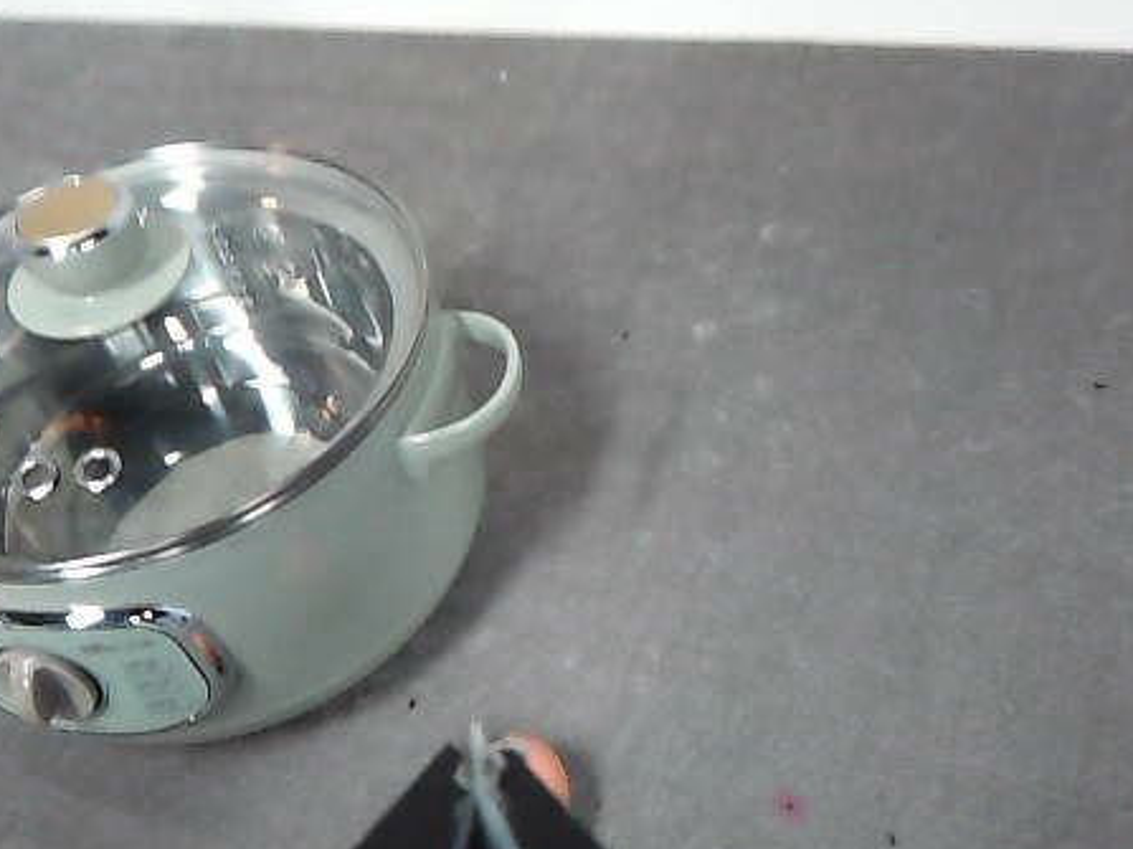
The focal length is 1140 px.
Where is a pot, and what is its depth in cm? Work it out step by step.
Pixel: (292, 581)
Opposite edges: (23, 195), (356, 683)
Apparent span = √((356 − 23)² + (683 − 195)²) = 591 px
Physical span ≈ 21.7 cm
Depth = focal length × physical span / apparent span = 1140 × 21.7 / 591 = 41.9 cm
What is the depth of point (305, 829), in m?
0.46
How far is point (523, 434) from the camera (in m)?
0.57
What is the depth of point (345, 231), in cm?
47.4
